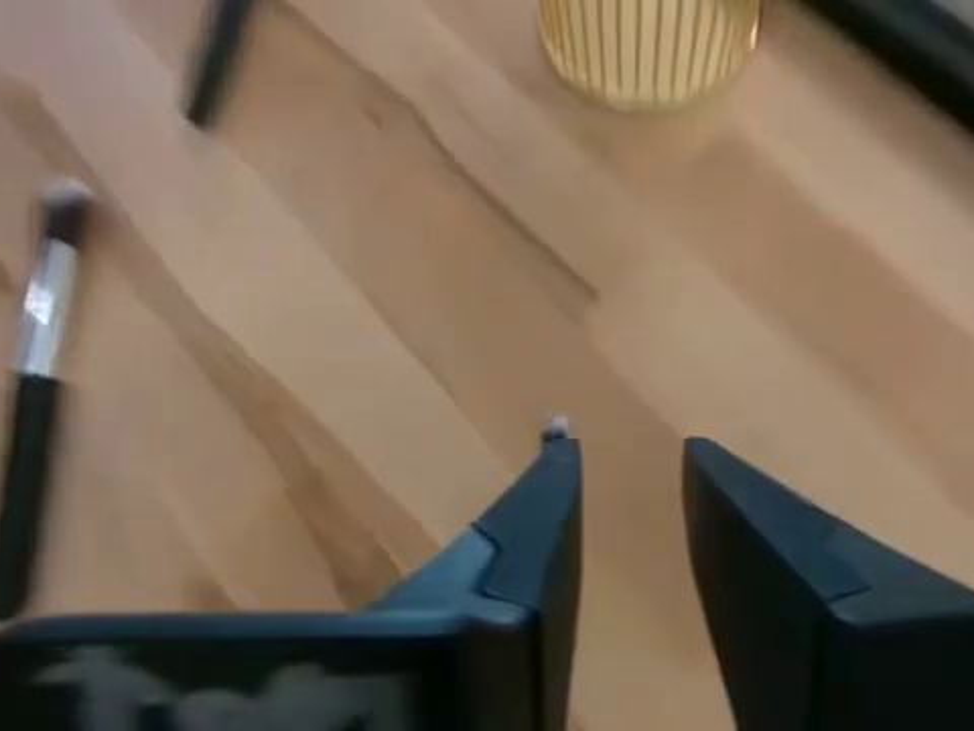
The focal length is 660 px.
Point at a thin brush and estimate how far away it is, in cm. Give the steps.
Position in the image: (37, 405)
Edge pixels: (2, 619), (67, 179)
Size in the image = √((67 − 2)² + (619 − 179)²) = 445 px
True size ≈ 14.7 cm
Depth = focal length × true size / size in the image = 660 × 14.7 / 445 = 21.8 cm
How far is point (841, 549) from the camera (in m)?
0.07
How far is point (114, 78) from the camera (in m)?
0.24
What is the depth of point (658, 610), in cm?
18.7
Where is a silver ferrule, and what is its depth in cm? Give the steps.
Position in the image: (45, 307)
Edge pixels: (30, 375), (60, 242)
Size in the image = √((60 − 30)² + (375 − 242)²) = 136 px
True size ≈ 4.7 cm
Depth = focal length × true size / size in the image = 660 × 4.7 / 136 = 22.8 cm
